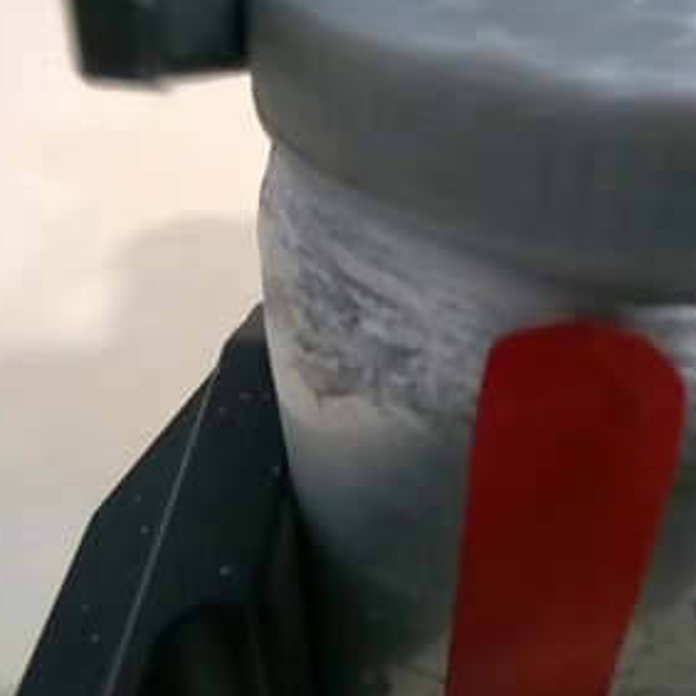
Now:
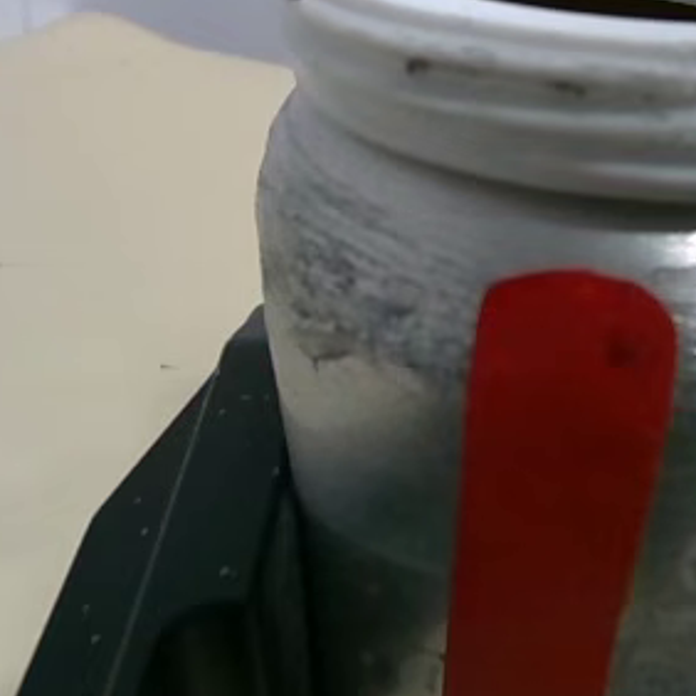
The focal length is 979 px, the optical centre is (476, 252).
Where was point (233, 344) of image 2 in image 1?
on the gripper
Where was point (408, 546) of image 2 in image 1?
on the gripper
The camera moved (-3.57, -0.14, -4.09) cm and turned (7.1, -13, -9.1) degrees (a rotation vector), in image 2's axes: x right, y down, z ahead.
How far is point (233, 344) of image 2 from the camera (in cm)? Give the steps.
Same point in image 1: it moves with the camera, so can't triangulate
Depth by eye: about 7.6 cm
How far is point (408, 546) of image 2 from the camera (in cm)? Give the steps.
Same point in image 1: it moves with the camera, so can't triangulate
Depth by eye: about 5.8 cm
